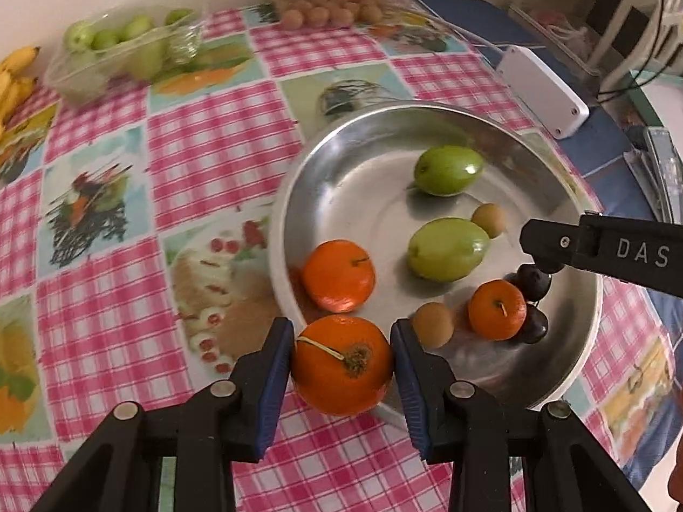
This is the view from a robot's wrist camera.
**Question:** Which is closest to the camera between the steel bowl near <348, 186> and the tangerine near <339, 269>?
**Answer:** the tangerine

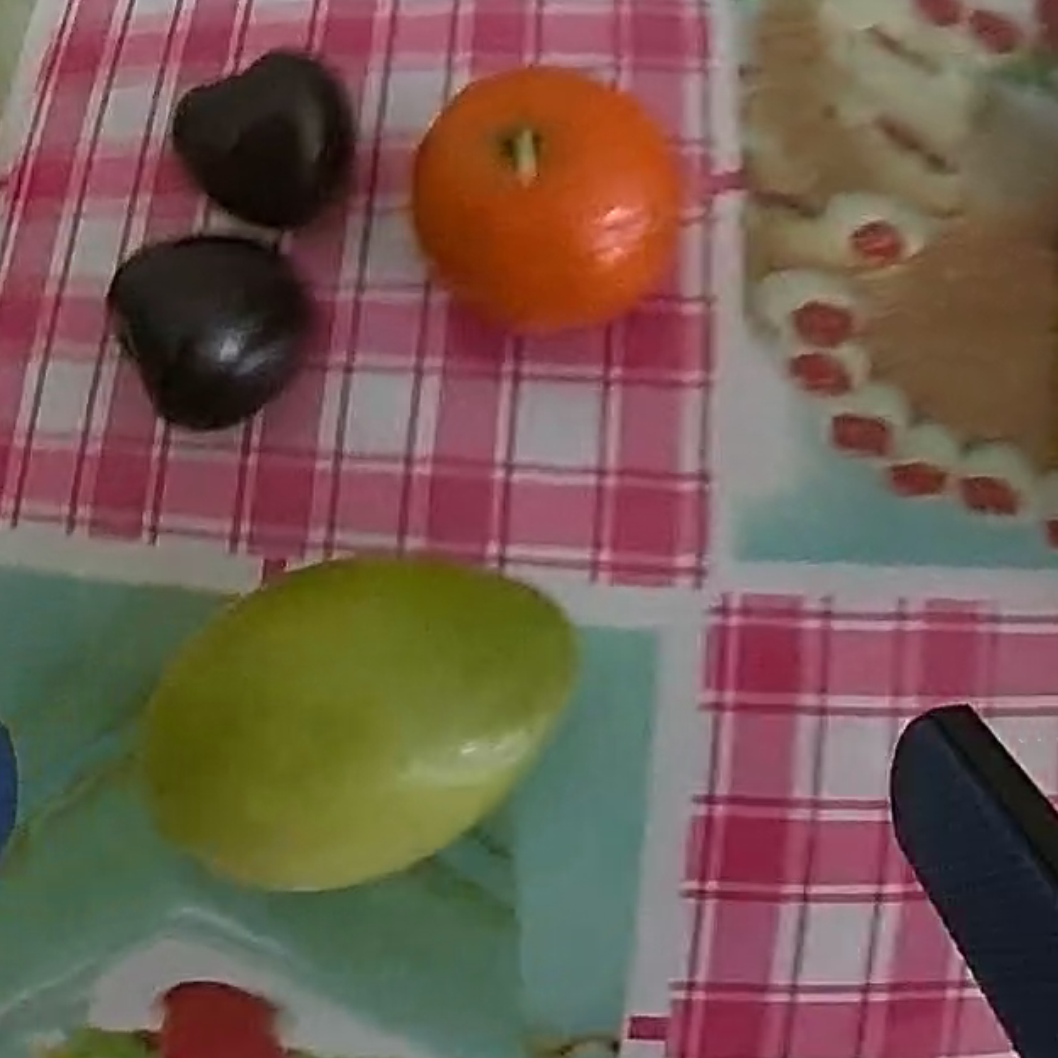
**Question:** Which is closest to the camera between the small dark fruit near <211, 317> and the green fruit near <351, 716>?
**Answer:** the green fruit

